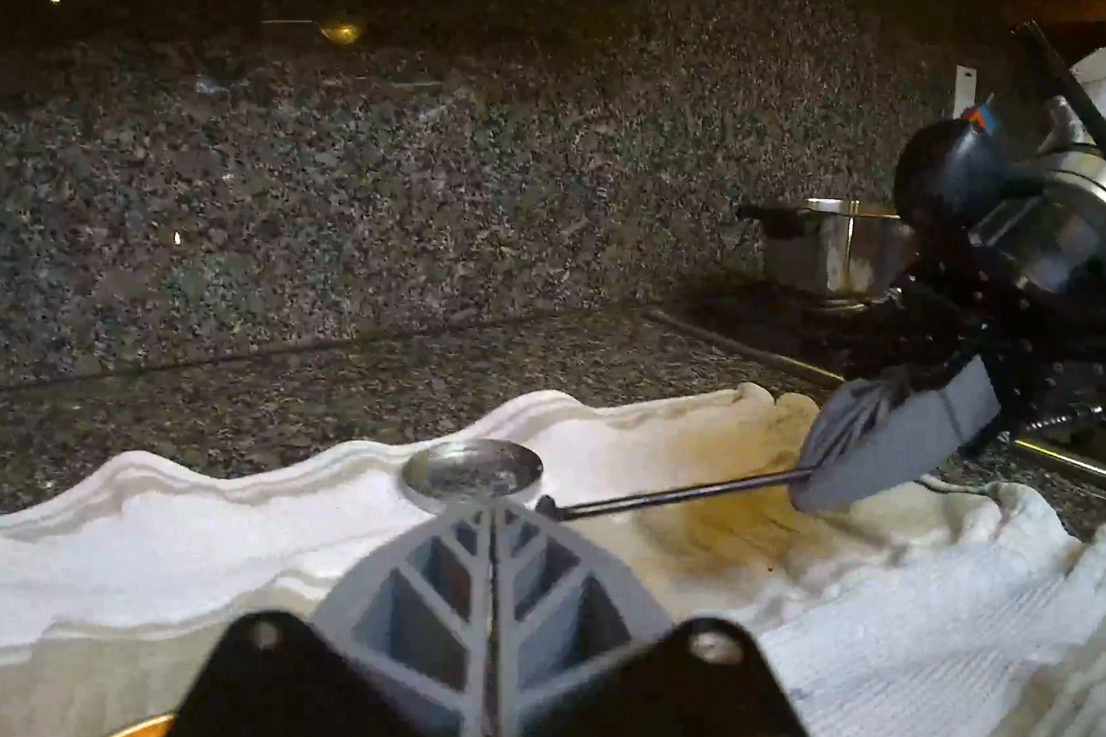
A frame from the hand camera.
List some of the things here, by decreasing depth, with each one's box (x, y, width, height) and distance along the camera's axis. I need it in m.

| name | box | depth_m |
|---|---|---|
| stainless steel pot | [736, 198, 180, 102] | 0.613 |
| small metal bowl | [399, 439, 144, 75] | 0.379 |

